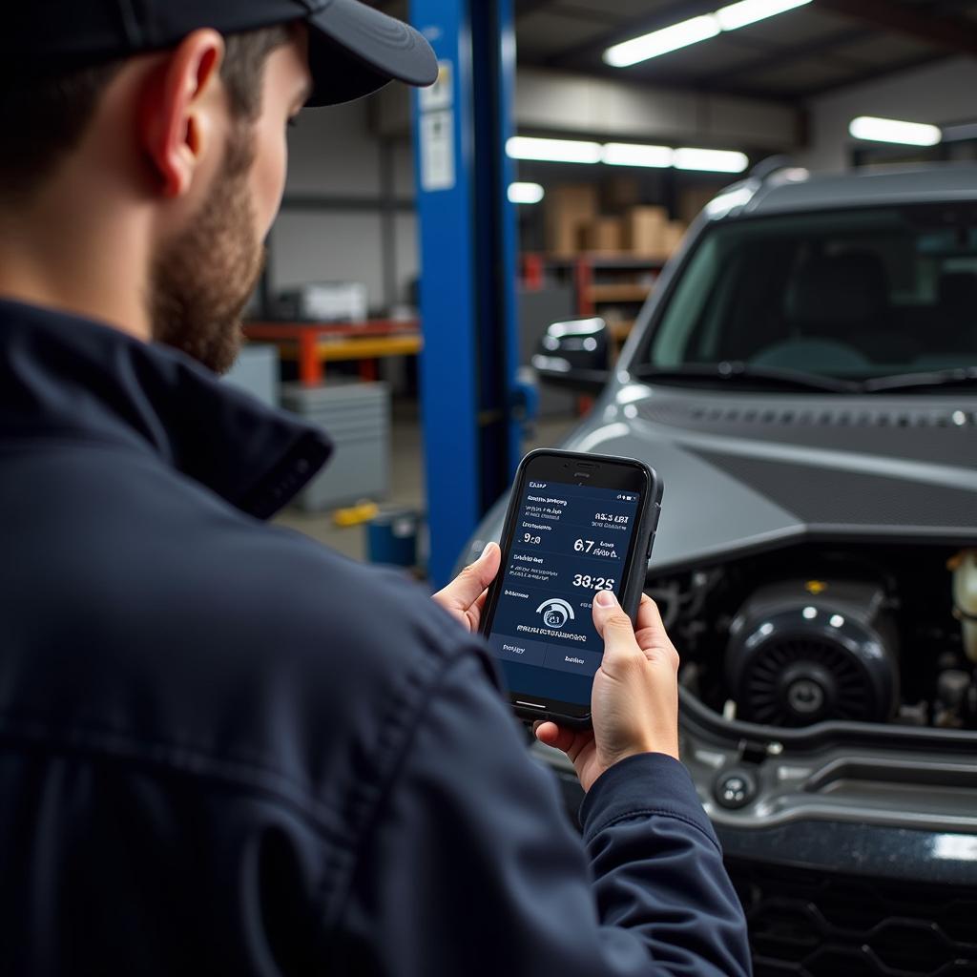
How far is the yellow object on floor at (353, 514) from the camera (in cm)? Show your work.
Opposite edges: (332, 521), (379, 508)
True size ~ 29.2 cm
Size in the image = sqrt((379 - 332)**2 + (521 - 508)**2) = 49 px
Focal length ~ 1060 px
Distance from the camera = focal length * true size / size in the image = 1060 * 29.2 / 49 = 631.7 cm
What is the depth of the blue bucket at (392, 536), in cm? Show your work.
Opposite edges: (401, 510), (401, 569)
True size ~ 26.4 cm
Size in the image = 569 - 510 = 59 px
Distance from the camera = focal length * true size / size in the image = 1060 * 26.4 / 59 = 474.3 cm
